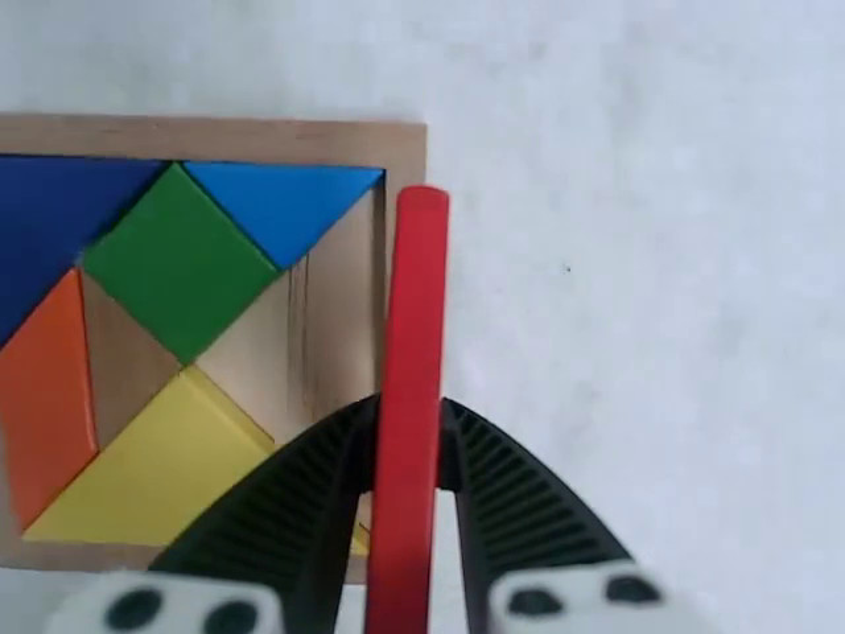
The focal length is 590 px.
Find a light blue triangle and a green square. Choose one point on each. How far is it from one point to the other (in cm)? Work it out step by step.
Light blue triangle: pixel (284, 200), depth ≈ 13.7 cm
Green square: pixel (178, 258), depth ≈ 14.0 cm
Gap across the image ≈ 2.9 cm
Depth gap = 14.0 - 13.7 = 0.3 cm
Distance = sqrt(gap across the image^2 + depth gap^2) = sqrt(2.9^2 + 0.3^2) = 2.9 cm
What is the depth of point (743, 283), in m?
0.145
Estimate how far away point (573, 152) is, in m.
0.139
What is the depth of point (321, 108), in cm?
13.9
